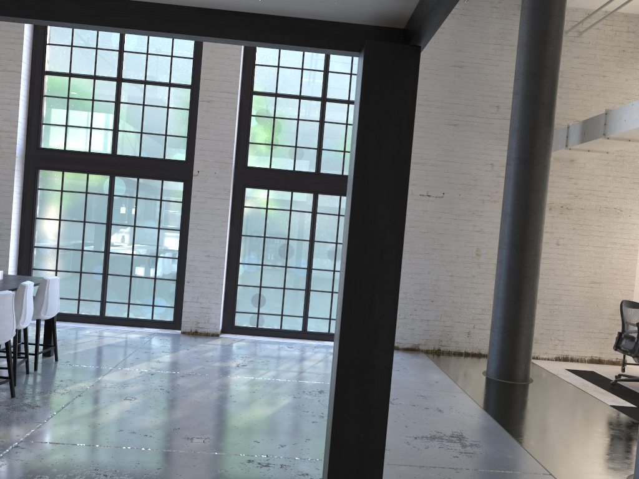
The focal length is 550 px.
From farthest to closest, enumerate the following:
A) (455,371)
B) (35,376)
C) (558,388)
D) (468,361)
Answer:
(468,361), (455,371), (558,388), (35,376)

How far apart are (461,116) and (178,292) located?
4.90 metres

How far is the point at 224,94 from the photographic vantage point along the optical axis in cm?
788

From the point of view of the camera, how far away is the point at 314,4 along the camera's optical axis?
1535 millimetres

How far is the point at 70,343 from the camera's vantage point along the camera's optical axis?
6.85 metres

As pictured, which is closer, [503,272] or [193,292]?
[503,272]

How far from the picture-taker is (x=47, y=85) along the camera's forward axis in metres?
8.07

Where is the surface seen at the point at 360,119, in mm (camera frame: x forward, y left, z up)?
(1537, -114, 357)

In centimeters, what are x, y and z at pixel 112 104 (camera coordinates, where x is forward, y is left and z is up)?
(813, 304, 211)

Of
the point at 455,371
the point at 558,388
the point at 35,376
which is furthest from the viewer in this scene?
the point at 455,371

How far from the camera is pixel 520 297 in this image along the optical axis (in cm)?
675

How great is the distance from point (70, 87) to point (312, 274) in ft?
14.7

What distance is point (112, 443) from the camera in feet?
13.1

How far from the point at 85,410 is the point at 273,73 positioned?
550cm

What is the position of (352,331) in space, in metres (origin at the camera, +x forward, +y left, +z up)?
(1.56, -0.09, -0.24)

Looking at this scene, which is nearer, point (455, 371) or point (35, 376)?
point (35, 376)

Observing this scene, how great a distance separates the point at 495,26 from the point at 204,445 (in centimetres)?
700

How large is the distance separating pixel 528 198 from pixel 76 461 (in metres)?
5.53

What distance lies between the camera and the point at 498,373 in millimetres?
6855

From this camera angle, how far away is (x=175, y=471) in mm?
3637

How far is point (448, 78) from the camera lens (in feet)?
26.4

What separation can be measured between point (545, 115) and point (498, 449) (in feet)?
13.5

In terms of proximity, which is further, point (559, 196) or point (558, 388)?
point (559, 196)
